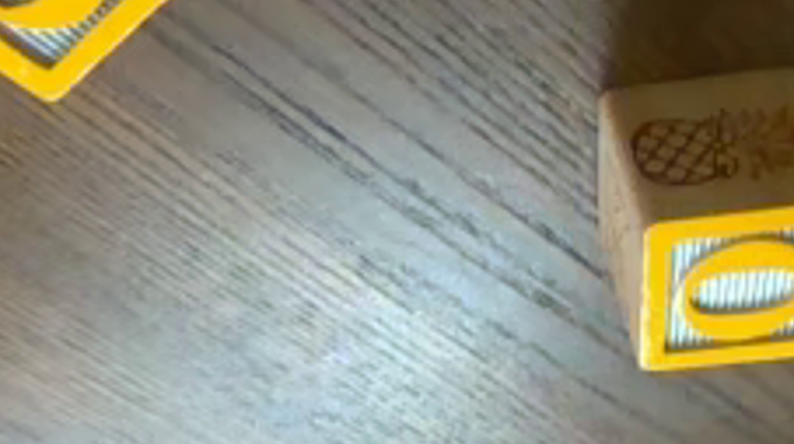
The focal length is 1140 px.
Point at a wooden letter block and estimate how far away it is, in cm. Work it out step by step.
Pixel: (732, 194)
Edges: (721, 76), (757, 361)
Apparent size = √((757 - 721)² + (361 - 76)²) = 287 px
True size ≈ 4.1 cm
Depth = focal length × true size / apparent size = 1140 × 4.1 / 287 = 16.3 cm
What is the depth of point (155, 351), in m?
0.21
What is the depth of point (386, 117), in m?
0.18
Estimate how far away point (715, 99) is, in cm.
16.4
